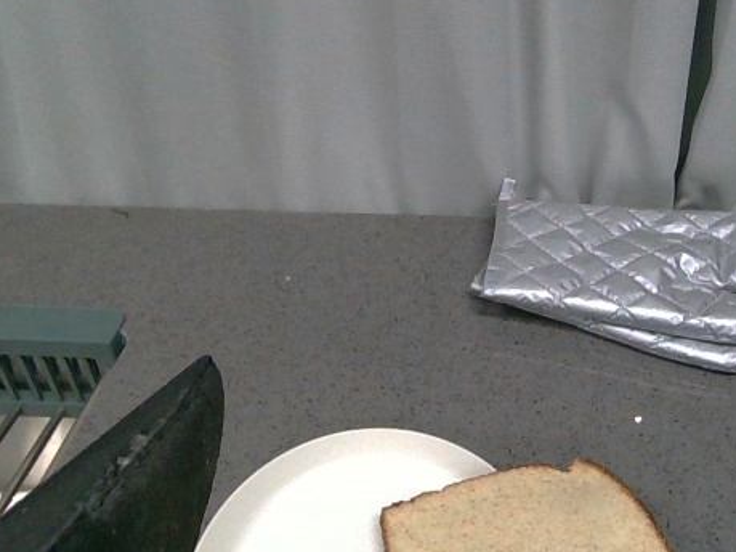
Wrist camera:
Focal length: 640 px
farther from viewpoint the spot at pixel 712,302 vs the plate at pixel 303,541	The spot at pixel 712,302.
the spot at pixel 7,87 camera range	59.7 centimeters.
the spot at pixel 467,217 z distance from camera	62.4 centimeters.
